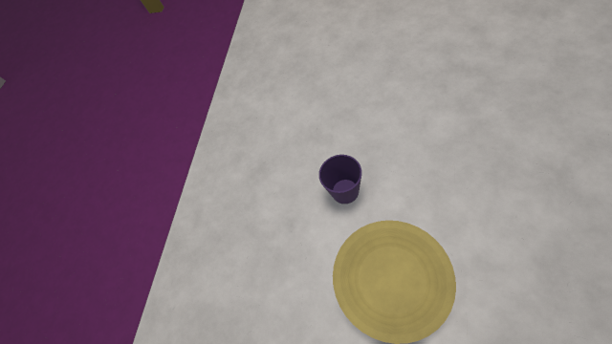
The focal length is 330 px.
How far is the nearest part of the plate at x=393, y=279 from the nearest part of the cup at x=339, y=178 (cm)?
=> 6
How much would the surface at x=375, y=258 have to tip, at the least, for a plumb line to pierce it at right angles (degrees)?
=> 0
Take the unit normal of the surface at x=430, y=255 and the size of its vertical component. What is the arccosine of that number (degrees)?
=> 28
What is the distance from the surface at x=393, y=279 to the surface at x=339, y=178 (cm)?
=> 22
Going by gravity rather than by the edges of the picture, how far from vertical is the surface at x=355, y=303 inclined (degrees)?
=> 63
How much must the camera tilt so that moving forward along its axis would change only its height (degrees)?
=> 31
